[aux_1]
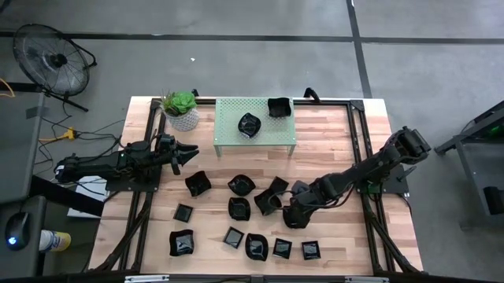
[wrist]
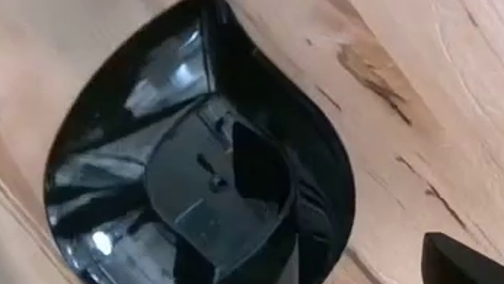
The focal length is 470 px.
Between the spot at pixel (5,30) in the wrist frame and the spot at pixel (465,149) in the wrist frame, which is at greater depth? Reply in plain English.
I'd go with the spot at pixel (5,30) in the wrist frame.
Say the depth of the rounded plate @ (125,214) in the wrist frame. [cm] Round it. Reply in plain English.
Maybe 14 cm.
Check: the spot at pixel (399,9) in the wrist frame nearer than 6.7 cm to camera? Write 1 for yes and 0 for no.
0
